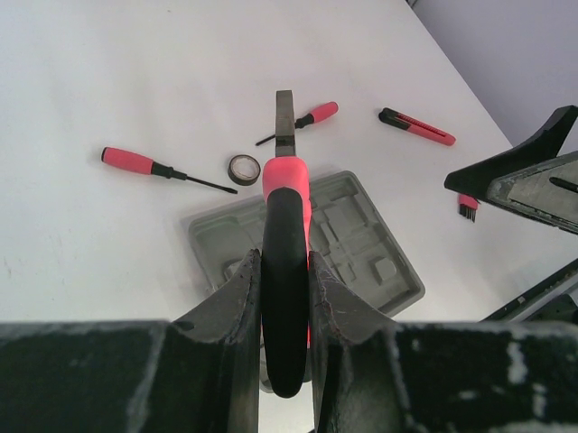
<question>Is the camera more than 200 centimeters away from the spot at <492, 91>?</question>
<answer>Nope</answer>
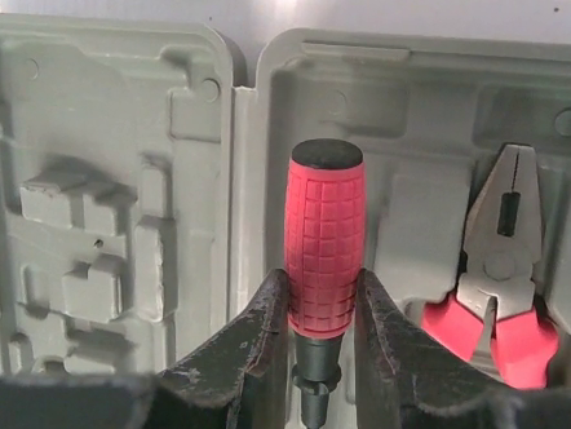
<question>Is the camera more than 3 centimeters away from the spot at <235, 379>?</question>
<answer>Yep</answer>
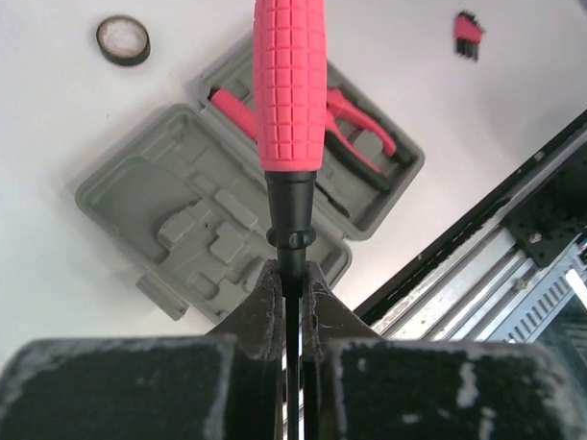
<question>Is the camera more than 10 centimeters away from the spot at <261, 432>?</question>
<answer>Nope</answer>
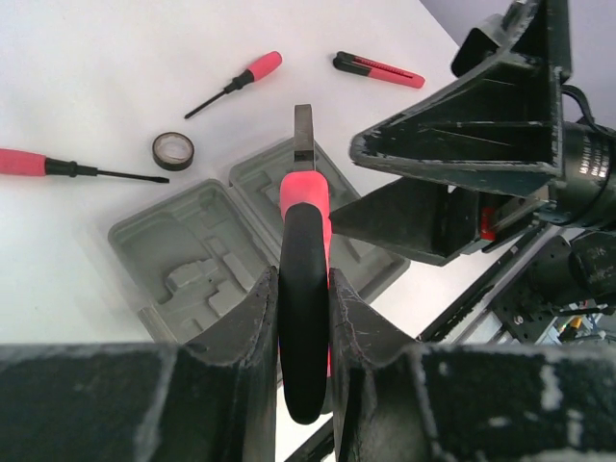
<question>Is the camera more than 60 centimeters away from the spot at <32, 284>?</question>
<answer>Nope</answer>
